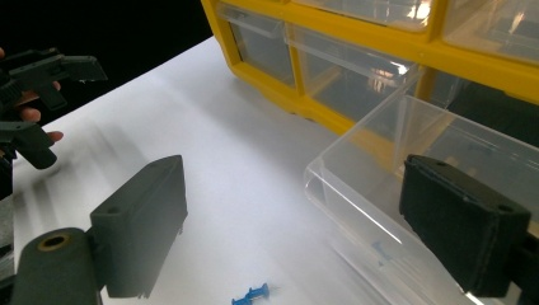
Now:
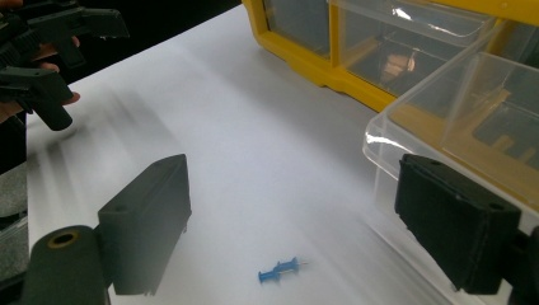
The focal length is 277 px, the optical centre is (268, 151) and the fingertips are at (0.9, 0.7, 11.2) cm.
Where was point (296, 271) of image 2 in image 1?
[266, 296]
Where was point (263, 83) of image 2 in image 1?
[238, 112]
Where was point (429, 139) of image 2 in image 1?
[382, 163]
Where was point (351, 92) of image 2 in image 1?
[317, 119]
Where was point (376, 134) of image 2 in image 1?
[314, 178]
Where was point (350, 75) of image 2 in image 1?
[315, 103]
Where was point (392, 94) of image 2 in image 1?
[351, 122]
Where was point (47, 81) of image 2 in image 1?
[28, 133]
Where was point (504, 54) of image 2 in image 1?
[433, 91]
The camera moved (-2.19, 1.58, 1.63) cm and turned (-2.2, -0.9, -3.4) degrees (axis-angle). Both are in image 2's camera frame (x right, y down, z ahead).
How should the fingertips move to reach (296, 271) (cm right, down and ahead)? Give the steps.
In image 1: (266, 296)
Lens distortion: small
Without the rotation = (266, 296) rotated by (2.2, 0.9, 3.4) degrees = (262, 282)
Parallax in x = 262 - 296 = -34 px
Pixels from centre = 262 - 268 = -6 px
Depth = (focal length * move right - pixels from centre * move ahead) / parallax = (277 * (-2.19) - (-6) * 1.63) / (-34) = (-606.63 - (-9.78)) / (-34) = -596.85 / (-34) = 17.6 cm
Right of the camera = (x - centre x) * depth / focal length = (296 - 268) * 17.6 / 277 = 1.8 cm
Down from the camera = (y - centre y) * depth / focal length = (271 - 151) * 17.6 / 277 = 7.6 cm
From the fingertips = (right, down, depth) - fingertips = (1.8, 7.6, 17.6) - (0.9, 0.7, 11.2) = (0.9, 6.9, 6.4) cm
Between the fingers? no
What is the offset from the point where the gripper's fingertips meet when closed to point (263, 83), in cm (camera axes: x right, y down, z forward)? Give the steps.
In image 1: (238, 112)
Lens distortion: small
Without the rotation = (238, 112) rotated by (2.2, 0.9, 3.4) degrees = (245, 100)
Parallax in x = 245 - 263 = -18 px
Pixels from centre = 245 - 268 = -23 px
Depth = (focal length * move right - pixels from centre * move ahead) / parallax = (277 * (-2.19) - (-23) * 1.63) / (-18) = (-606.63 - (-37.49)) / (-18) = -569.14 / (-18) = 31.6 cm
Right of the camera = (x - centre x) * depth / focal length = (263 - 268) * 31.6 / 277 = -0.6 cm
Down from the camera = (y - centre y) * depth / focal length = (83 - 151) * 31.6 / 277 = -7.8 cm
From the fingertips = (right, down, depth) - fingertips = (-0.6, -7.8, 31.6) - (0.9, 0.7, 11.2) = (-1.5, -8.5, 20.4) cm
Between the fingers? no
